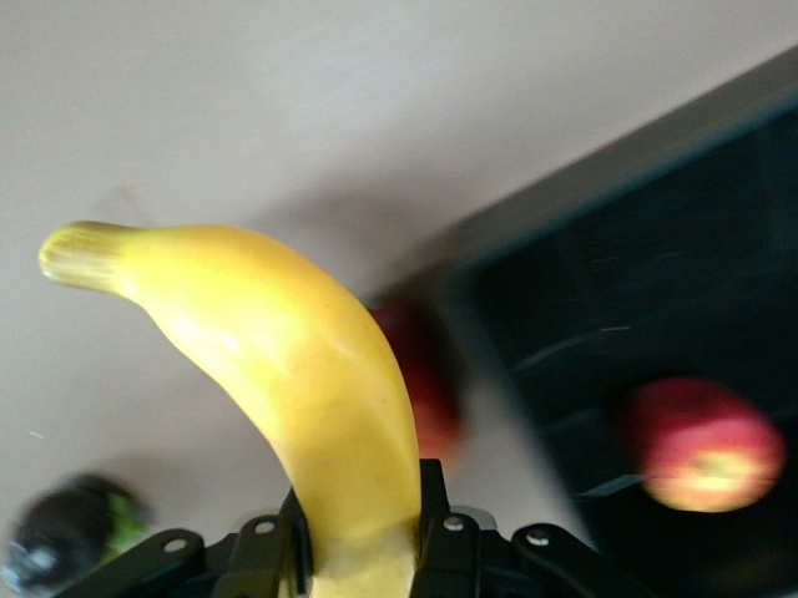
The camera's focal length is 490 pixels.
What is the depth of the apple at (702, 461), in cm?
27.5
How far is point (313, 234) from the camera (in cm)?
26.8
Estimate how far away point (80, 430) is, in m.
0.307
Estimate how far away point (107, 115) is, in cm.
24.4
